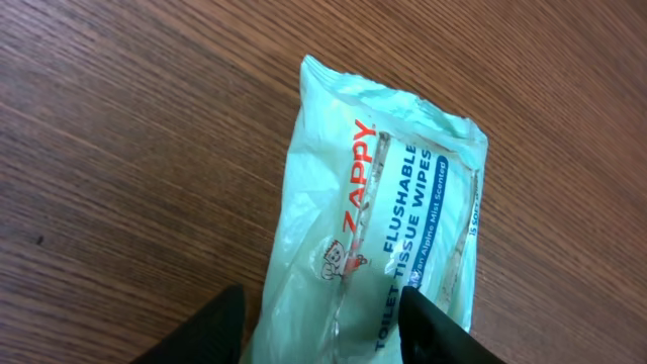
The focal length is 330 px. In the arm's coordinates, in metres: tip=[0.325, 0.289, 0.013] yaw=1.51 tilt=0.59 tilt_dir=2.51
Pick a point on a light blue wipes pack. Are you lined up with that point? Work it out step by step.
Light blue wipes pack: at (378, 229)
Going straight down, the gripper lands at: (319, 301)
Error right in the picture ≈ 0.015 m
Error up in the picture ≈ 0.022 m
Picture right, in the arm's axes = (cos(yaw), sin(yaw)) = (cos(1.51), sin(1.51)) = (0.061, 0.998)
Picture up, in the arm's axes = (-sin(yaw), cos(yaw)) = (-0.998, 0.061)
Move = error right * picture right + error up * picture up = 0.015 * (0.061, 0.998) + 0.022 * (-0.998, 0.061) = (-0.021, 0.016) m
Goal = tip + move = (0.325, 0.289) + (-0.021, 0.016) = (0.304, 0.305) m
Distance to move = sqrt((-0.021)^2 + 0.016^2) = 0.026 m
Lined up (within 0.02 m)? 0.026 >= 0.02, so no
